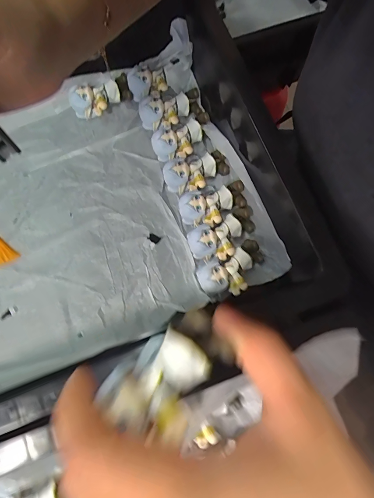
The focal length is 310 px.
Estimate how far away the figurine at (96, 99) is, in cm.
31.5
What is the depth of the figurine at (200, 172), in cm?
30.3
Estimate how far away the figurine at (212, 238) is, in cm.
28.9
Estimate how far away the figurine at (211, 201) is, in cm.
29.5
